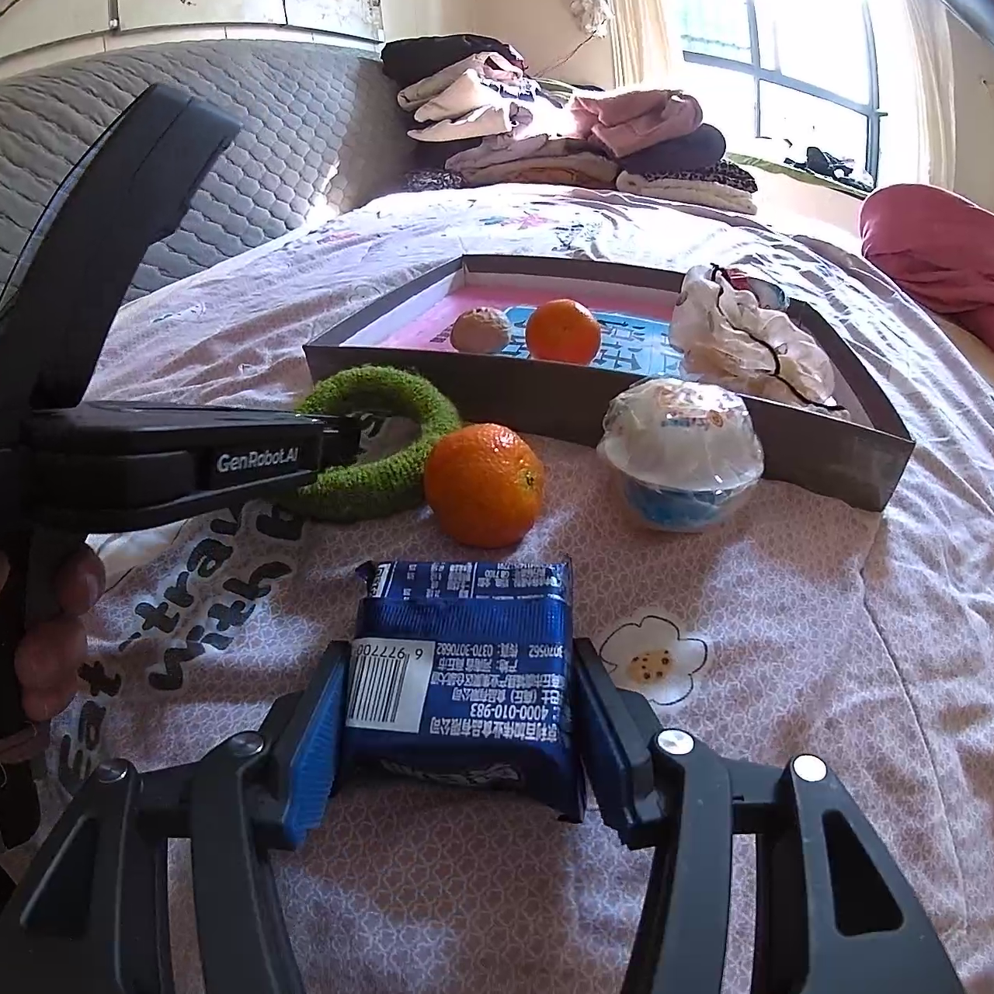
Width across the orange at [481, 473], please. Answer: 0.038 metres.
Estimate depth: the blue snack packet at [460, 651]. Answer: 0.099 metres.
